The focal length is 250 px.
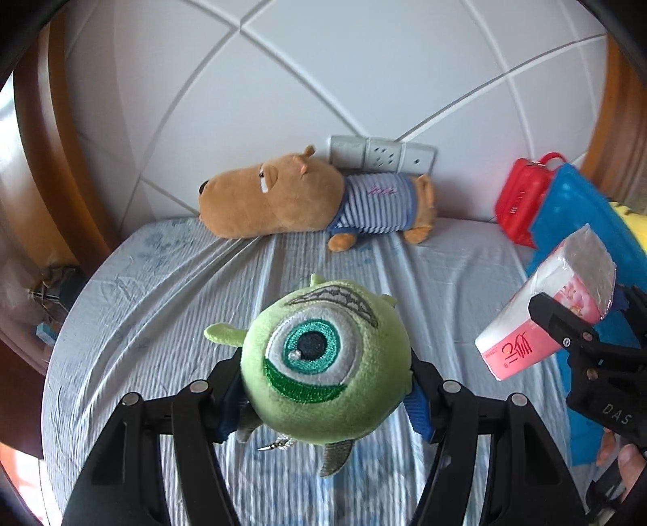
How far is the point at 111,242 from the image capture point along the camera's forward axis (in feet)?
1.628

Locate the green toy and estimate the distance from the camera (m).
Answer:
(320,364), 0.073 m

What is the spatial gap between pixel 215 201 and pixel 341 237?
25.2 centimetres

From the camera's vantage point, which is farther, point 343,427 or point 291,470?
point 291,470

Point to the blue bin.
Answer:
(582, 227)

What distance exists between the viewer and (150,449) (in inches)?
1.91

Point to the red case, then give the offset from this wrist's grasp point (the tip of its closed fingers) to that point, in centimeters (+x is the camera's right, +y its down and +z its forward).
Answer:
(522, 198), offset (50.5, -22.1, 32.7)

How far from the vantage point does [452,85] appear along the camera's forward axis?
0.372 m

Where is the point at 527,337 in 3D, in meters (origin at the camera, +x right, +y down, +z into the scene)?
(0.134, 0.042, 0.118)

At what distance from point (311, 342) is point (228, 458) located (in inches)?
11.47

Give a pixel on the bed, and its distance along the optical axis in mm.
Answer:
[170,291], 397 mm

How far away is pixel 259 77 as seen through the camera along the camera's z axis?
1.176 feet

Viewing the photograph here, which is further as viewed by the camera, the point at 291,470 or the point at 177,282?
the point at 177,282

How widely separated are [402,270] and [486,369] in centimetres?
24.7

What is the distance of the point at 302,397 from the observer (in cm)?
6.9

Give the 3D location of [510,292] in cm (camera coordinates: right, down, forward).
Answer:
(41.7, 4.4, 43.5)

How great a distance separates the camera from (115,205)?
50.3 centimetres

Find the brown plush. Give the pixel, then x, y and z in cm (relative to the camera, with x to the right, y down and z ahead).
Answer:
[307, 198], at (-2.5, -12.5, 40.8)

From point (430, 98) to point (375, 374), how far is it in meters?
0.567

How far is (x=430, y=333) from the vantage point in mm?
374

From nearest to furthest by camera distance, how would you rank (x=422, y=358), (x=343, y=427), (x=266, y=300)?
(x=343, y=427), (x=422, y=358), (x=266, y=300)

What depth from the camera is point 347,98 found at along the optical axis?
40.8cm
